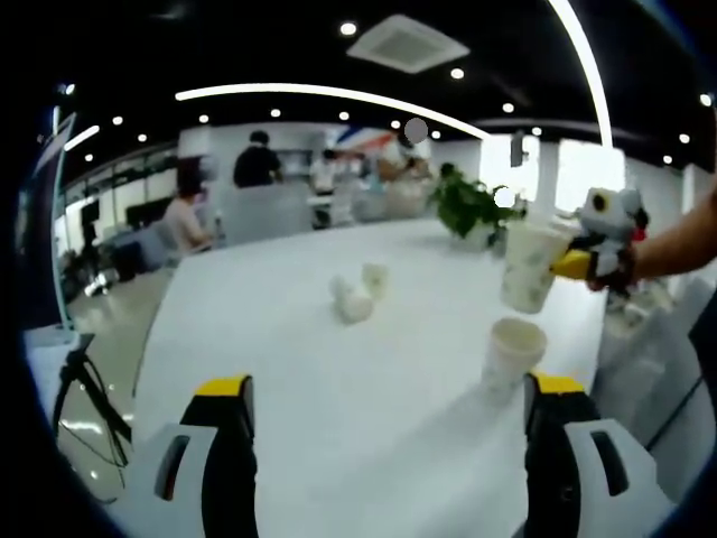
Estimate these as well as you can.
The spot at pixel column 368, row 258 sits 78 cm from the camera.
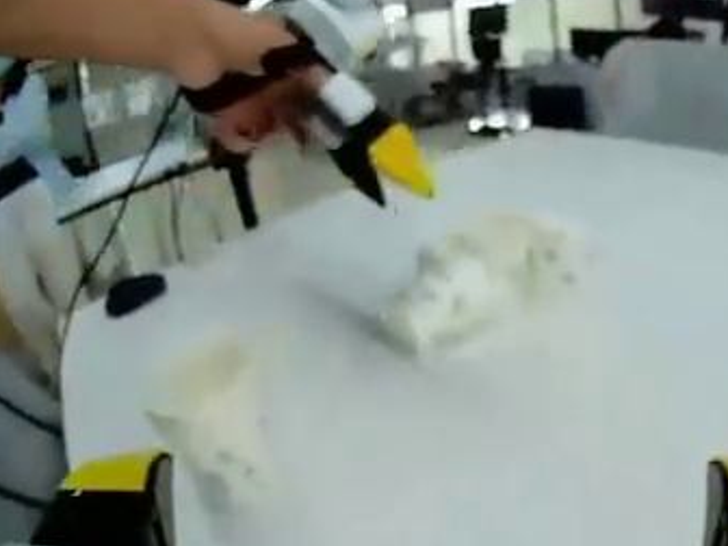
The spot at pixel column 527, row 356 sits 35 cm from the camera.
